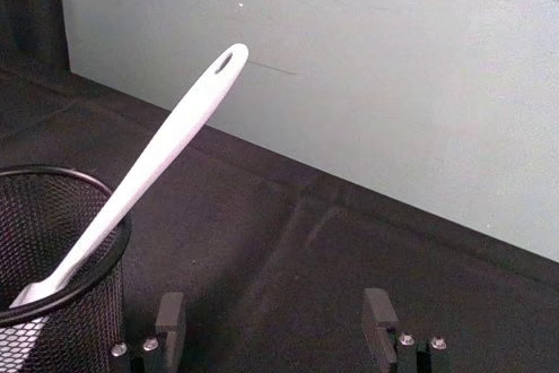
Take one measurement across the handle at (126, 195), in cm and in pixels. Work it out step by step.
True size ≈ 12.7 cm
Opposite edges: (55, 288), (243, 45)
Size in the image = √((243 - 55)² + (288 - 45)²) = 307 px
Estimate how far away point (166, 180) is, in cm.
37.8
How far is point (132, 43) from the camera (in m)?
0.88
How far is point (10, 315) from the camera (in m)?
0.15
